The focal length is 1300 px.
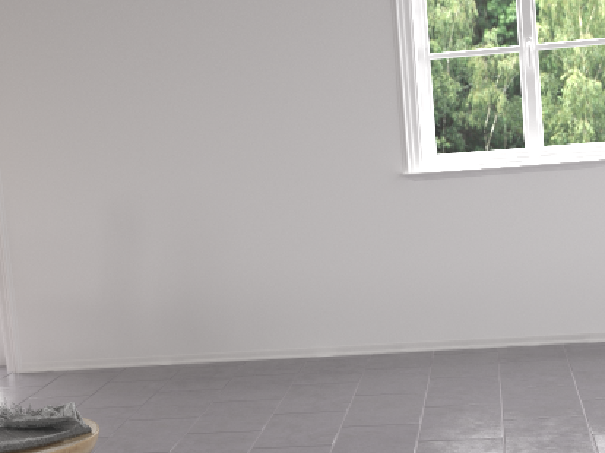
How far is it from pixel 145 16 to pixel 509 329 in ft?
7.51

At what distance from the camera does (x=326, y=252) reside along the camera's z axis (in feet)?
20.4

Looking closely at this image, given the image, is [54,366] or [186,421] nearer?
[186,421]

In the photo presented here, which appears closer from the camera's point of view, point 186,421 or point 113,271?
point 186,421

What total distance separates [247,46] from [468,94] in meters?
1.09

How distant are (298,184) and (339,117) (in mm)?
376

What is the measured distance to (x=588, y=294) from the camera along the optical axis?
6084mm

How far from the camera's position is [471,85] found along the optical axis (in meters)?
6.26

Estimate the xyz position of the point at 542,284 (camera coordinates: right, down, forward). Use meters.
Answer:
(1.13, 0.27, 6.11)

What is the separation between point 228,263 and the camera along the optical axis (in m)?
6.30

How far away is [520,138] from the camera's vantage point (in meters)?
6.26

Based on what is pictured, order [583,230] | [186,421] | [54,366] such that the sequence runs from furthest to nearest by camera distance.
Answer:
[54,366] > [583,230] > [186,421]

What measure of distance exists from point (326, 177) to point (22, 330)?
172cm

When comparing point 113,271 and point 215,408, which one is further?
point 113,271

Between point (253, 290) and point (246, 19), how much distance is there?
1.30 metres

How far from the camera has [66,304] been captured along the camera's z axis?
6.44 metres

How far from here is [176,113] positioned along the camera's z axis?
626 cm

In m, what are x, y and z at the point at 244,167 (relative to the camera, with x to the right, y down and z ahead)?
(-0.28, -0.28, 6.24)

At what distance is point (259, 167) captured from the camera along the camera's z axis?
6232 mm

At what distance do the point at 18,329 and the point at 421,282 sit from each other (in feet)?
6.68

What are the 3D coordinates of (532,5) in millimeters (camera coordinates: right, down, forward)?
(1087, -1045, 6166)

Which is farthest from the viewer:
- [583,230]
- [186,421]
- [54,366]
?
[54,366]

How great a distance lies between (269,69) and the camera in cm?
618
